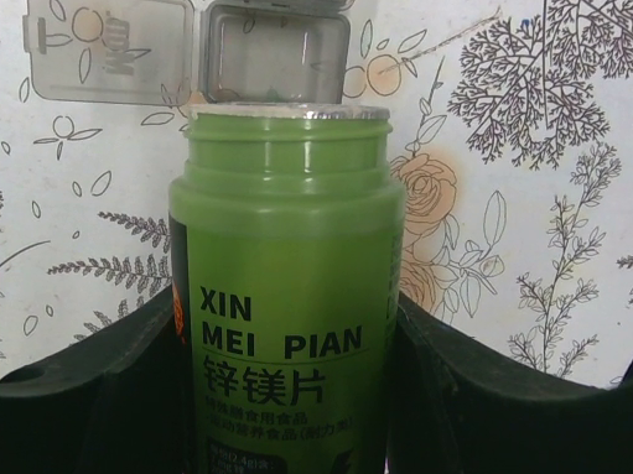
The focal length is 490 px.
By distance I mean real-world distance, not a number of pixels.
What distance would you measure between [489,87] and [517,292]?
0.079m

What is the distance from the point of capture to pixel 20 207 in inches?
6.02

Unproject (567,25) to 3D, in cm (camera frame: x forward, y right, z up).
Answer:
(15.8, 8.1, 6.8)

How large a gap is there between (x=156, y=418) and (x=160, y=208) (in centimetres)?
8.1

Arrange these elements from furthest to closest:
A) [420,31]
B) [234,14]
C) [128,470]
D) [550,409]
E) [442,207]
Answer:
[442,207]
[420,31]
[234,14]
[128,470]
[550,409]

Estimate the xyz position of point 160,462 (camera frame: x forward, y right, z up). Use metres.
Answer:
(0.100, -0.032, -0.047)

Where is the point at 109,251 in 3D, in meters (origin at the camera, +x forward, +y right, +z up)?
(0.162, -0.071, -0.005)

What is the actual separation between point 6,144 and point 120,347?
98mm

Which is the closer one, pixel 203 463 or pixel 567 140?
pixel 203 463

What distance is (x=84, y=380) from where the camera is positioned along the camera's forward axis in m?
0.067

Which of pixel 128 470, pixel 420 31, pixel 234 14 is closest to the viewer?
pixel 128 470

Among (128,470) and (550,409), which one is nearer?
(550,409)

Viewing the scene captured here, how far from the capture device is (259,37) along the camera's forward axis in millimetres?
134

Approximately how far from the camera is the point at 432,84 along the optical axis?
158 mm

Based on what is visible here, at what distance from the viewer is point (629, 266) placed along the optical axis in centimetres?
19.4

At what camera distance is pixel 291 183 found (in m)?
0.081

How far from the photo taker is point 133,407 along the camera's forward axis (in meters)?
0.082

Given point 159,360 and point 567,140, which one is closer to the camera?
point 159,360

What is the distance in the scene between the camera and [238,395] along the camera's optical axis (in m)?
0.089

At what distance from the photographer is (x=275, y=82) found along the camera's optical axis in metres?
0.143

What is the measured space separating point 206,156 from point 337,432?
0.188ft

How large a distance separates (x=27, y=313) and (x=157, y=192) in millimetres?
65
